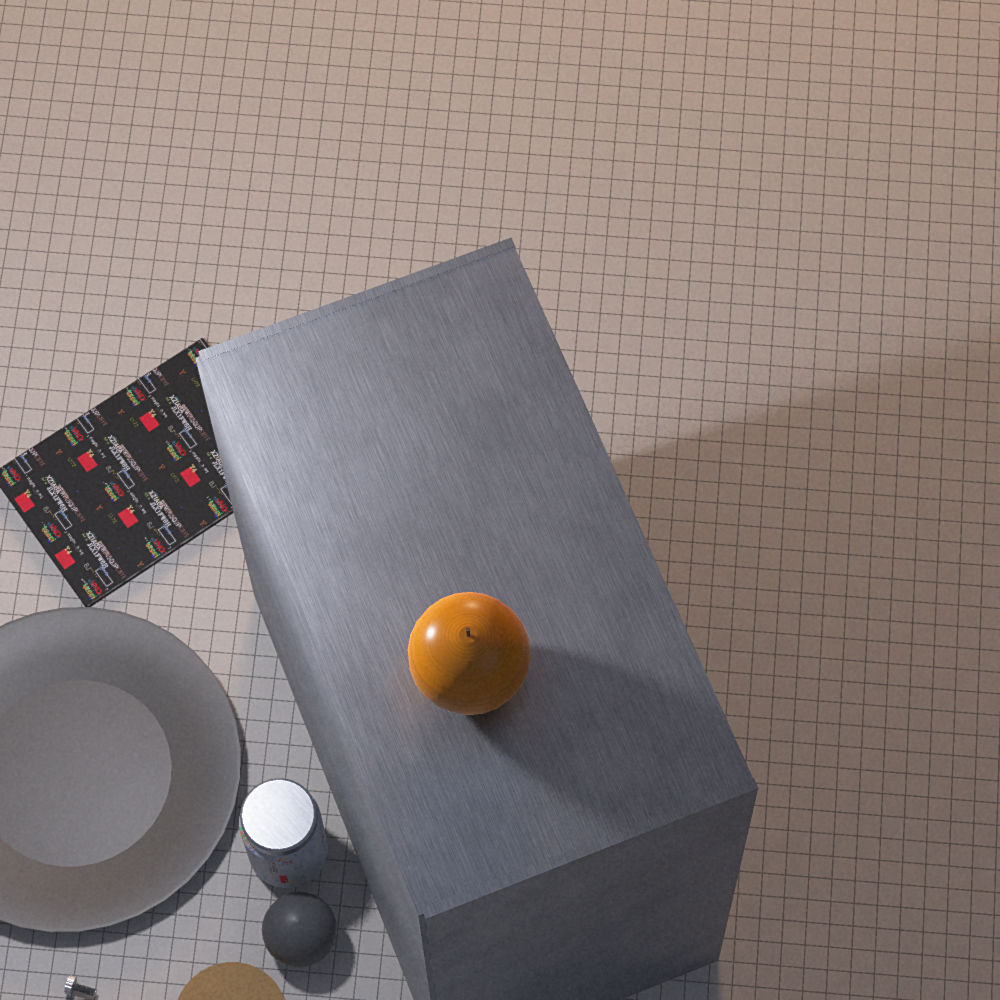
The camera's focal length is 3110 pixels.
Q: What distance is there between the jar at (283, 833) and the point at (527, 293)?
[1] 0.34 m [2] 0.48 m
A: [2]
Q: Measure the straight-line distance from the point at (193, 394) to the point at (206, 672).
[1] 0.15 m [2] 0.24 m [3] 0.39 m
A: [2]
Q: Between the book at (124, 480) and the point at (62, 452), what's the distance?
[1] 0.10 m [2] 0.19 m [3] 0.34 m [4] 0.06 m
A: [4]
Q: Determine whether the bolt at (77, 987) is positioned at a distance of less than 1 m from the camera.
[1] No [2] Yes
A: [1]
